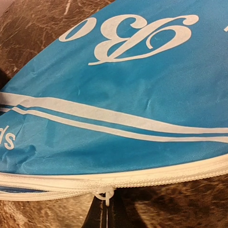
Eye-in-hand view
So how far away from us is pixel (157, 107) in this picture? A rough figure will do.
Estimated at 0.09 m.
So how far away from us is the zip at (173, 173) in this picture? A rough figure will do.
Estimated at 0.07 m.
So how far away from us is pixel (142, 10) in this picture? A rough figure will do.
Estimated at 0.11 m.
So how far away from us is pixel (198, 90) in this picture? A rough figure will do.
Estimated at 0.08 m.
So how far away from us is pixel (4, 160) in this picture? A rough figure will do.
Estimated at 0.11 m.
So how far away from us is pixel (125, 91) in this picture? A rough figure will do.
Estimated at 0.10 m.
